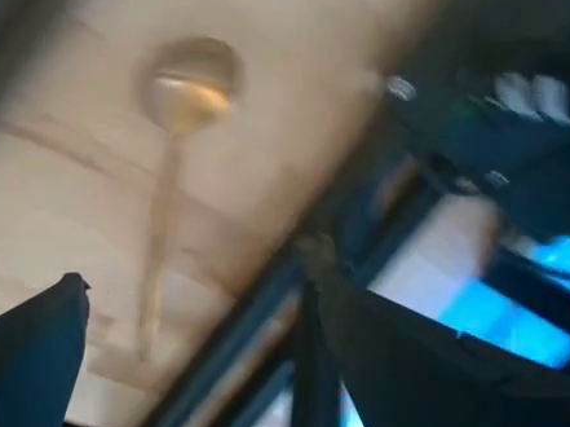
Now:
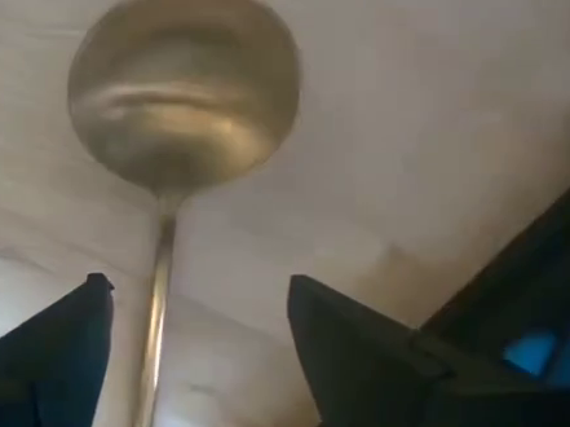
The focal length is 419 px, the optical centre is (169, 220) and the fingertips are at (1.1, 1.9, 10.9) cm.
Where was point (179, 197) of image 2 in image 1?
[182, 135]
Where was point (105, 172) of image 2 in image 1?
[145, 121]
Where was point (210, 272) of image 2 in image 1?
[197, 177]
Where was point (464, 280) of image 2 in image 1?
[316, 182]
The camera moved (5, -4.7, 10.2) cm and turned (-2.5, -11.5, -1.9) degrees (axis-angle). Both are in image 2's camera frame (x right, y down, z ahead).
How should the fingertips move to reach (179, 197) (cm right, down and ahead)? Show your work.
Match in image 1: (182, 135)
Lens distortion: small
Without the rotation = (182, 135) rotated by (2.5, 11.5, 1.9) degrees = (272, 115)
Shift in x = 272 - 179 = 93 px
Pixels from centre = 272 - 169 = 103 px
Depth = (focal length · move right - pixels from centre · move ahead) / shift = (419 · 5 - 103 · 10.2) / 93 = (2095 - 1050.6) / 93 = 1044.4 / 93 = 11.2 cm
Right of the camera = (x - centre x) · depth / focal length = (179 - 169) · 11.2 / 419 = 0.3 cm
Down from the camera = (y - centre y) · depth / focal length = (197 - 220) · 11.2 / 419 = -0.6 cm
From the fingertips = (right, down, depth) - fingertips = (0.3, -0.6, 11.2) - (1.1, 1.9, 10.9) = (-0.8, -2.5, 0.3) cm
If I closed now, would that point be between the fingertips? no
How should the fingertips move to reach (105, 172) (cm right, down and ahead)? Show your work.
Match in image 1: (145, 121)
Lens distortion: small
Without the rotation = (145, 121) rotated by (2.5, 11.5, 1.9) degrees = (233, 101)
Shift in x = 233 - 105 = 128 px
Pixels from centre = 233 - 169 = 64 px
Depth = (focal length · move right - pixels from centre · move ahead) / shift = (419 · 5 - 64 · 10.2) / 128 = (2095 - 652.8) / 128 = 1442.2 / 128 = 11.3 cm
Right of the camera = (x - centre x) · depth / focal length = (105 - 169) · 11.3 / 419 = -1.7 cm
Down from the camera = (y - centre y) · depth / focal length = (172 - 220) · 11.3 / 419 = -1.3 cm
From the fingertips = (right, down, depth) - fingertips = (-1.7, -1.3, 11.3) - (1.1, 1.9, 10.9) = (-2.8, -3.2, 0.4) cm
If I closed now, would that point be between the fingertips? no
